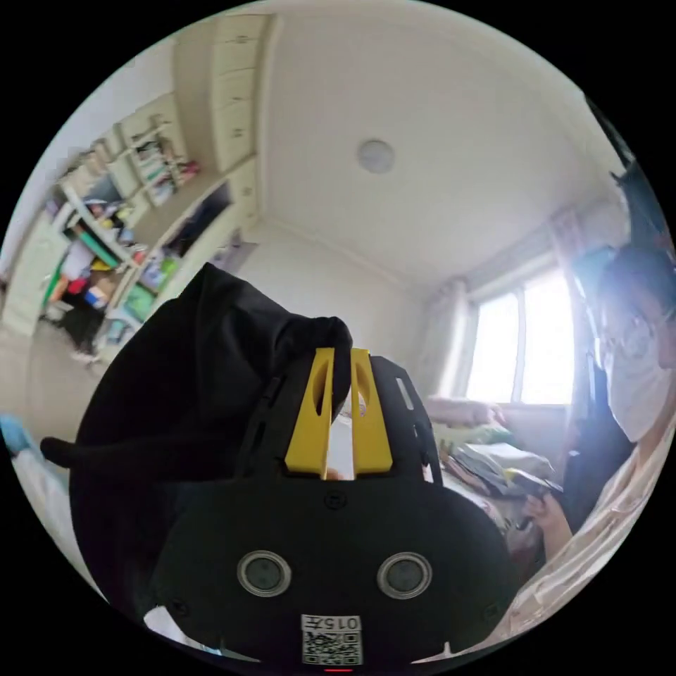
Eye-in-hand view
Operator: From this vantage point, how far off is the surface at (x=358, y=274)?
Robot: 13.0 feet
Operator: For this image, determine the depth of the surface at (x=374, y=305).
Robot: 13.0 feet
Operator: depth of the surface at (x=421, y=377)
Robot: 11.5 feet
Operator: Q: distance between the surface at (x=374, y=305) and the surface at (x=465, y=293)?
Robot: 6.4 feet
Operator: Camera distance of the surface at (x=458, y=319)?
Robot: 11.1 feet
Operator: Where along the depth axis is the surface at (x=465, y=293), counting from the camera?
Robot: 11.5 feet
Operator: The surface at (x=393, y=319) — depth?
Robot: 13.3 feet
Operator: From the camera, how far is the surface at (x=301, y=220)?
Robot: 11.3 feet
